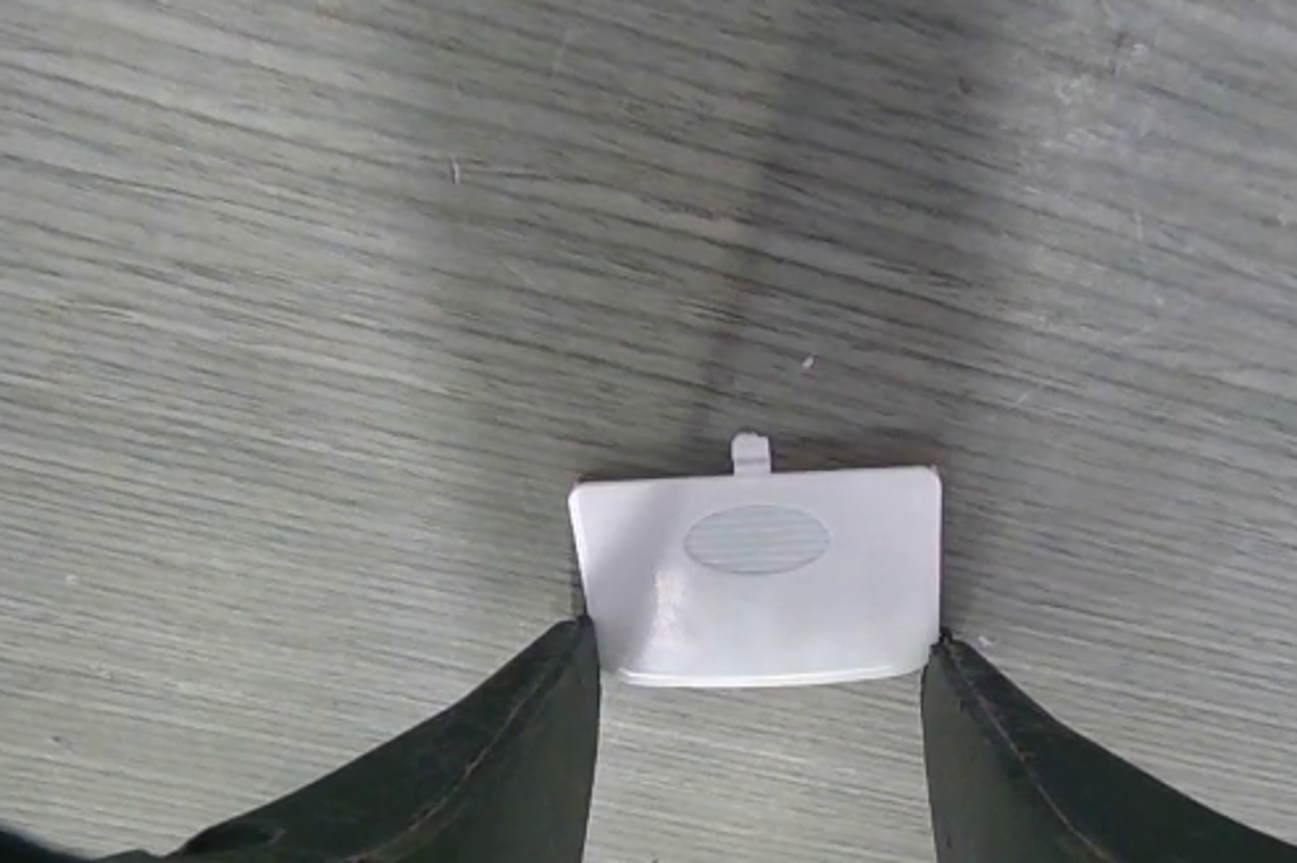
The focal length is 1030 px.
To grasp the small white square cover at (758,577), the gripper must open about 4.9cm.
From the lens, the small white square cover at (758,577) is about 14.1cm away.
